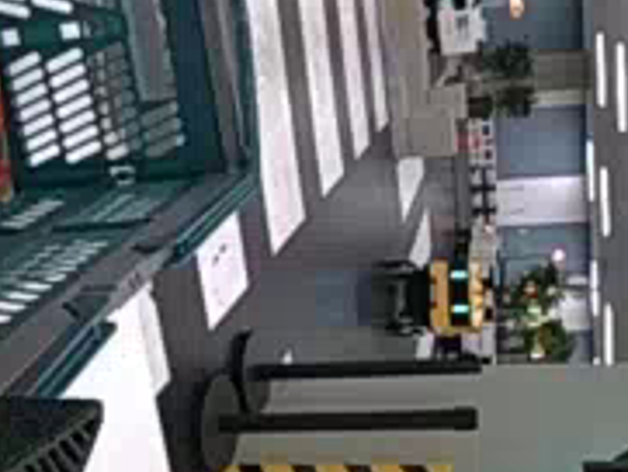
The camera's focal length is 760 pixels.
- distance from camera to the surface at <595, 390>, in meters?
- 2.87 m.
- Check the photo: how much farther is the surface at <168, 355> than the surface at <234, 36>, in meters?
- 1.92 m.
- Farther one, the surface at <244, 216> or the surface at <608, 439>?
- The surface at <244, 216>.
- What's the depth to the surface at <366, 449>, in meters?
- 2.70 m.
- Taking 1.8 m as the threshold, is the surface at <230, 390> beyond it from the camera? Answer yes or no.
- Yes.
